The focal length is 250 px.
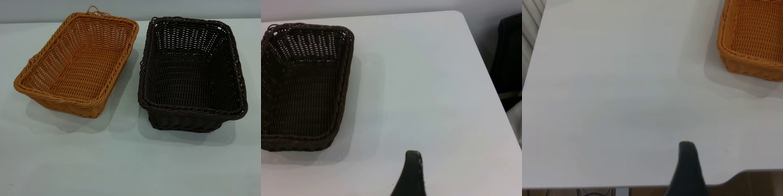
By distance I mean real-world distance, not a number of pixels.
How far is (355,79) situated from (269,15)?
336 millimetres

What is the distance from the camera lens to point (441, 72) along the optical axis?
1.843 ft

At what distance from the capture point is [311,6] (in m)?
0.668

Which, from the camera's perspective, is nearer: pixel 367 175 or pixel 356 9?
pixel 367 175

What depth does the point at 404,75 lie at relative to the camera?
559 mm

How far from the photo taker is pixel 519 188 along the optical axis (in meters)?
0.422

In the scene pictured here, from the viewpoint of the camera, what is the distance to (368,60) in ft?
1.919

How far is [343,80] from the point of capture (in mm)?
462

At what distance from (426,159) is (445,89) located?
6.40 inches

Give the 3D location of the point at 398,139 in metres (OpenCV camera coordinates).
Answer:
(0.017, 0.076, 0.474)

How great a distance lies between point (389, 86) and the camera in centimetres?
54.3

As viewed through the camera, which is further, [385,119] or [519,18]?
[519,18]

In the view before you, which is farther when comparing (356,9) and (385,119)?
(356,9)

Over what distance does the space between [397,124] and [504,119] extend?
21.3cm

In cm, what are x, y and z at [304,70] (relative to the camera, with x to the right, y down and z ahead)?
(-19.2, -6.6, 56.4)

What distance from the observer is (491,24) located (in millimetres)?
774

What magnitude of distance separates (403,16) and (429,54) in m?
0.148

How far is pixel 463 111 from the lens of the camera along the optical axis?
1.660 ft

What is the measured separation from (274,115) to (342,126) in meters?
0.139

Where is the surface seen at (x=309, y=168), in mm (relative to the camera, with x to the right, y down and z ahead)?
(-144, 124, 452)

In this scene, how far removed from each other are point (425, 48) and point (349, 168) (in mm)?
335
